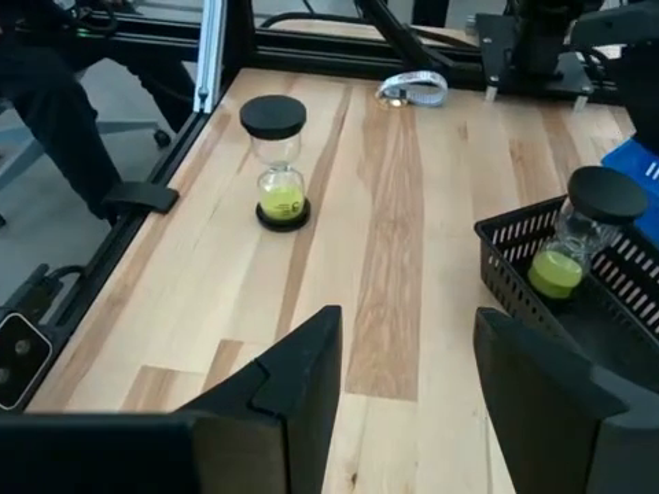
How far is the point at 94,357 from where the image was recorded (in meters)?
0.30

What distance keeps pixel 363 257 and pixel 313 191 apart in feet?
0.29

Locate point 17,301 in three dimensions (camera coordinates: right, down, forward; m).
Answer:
(-0.186, 0.033, 0.282)

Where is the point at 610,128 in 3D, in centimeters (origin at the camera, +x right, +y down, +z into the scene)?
(32.0, -13.6, 48.2)

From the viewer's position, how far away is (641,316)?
0.989ft

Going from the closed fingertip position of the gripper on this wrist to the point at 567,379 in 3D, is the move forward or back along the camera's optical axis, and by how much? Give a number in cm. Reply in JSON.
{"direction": "back", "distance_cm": 4.2}

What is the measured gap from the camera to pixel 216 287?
0.34 metres

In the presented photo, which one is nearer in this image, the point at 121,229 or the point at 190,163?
the point at 121,229

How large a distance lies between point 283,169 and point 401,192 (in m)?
0.12

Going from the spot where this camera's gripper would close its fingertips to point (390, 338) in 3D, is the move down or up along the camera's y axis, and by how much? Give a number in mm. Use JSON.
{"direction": "down", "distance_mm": 44}

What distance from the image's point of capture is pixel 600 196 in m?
0.25

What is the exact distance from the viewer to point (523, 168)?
0.43 metres

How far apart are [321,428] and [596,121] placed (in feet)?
1.79

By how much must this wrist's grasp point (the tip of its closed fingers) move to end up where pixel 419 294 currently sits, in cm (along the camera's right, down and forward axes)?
(4.8, 1.6, 22.4)

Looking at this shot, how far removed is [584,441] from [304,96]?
1.684ft

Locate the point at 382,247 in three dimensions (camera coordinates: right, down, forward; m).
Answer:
(0.044, 0.001, 0.364)

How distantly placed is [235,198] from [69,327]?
0.16 metres

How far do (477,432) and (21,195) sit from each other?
6.064 feet

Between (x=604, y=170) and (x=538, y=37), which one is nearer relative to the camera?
(x=604, y=170)

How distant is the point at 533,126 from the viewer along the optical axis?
484 millimetres

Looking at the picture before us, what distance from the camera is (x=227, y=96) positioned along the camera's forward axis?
0.53 meters

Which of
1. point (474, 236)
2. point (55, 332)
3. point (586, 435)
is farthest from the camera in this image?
point (474, 236)

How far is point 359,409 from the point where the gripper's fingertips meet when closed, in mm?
184

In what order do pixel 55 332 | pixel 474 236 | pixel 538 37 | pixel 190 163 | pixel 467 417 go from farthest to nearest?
1. pixel 538 37
2. pixel 190 163
3. pixel 474 236
4. pixel 55 332
5. pixel 467 417

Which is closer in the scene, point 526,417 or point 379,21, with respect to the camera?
point 526,417

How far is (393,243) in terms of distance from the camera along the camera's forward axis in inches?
14.41

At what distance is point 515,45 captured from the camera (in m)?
0.52
